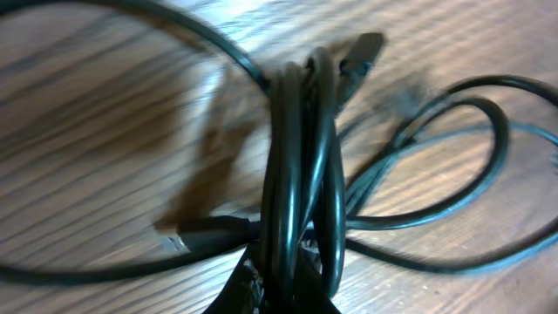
Q1. In this picture, how far from the camera is the spot at 363,117, in m?
A1. roughly 0.144 metres

Q2. How much more remote from the camera is the spot at 461,32 than the spot at 135,191, in m?
A2. roughly 0.034 metres

Q3. i need the depth for the spot at 534,211
Use m.
A3. roughly 0.233 metres

Q4. distance from camera to the spot at 333,220, in m?
A4. roughly 0.080 metres

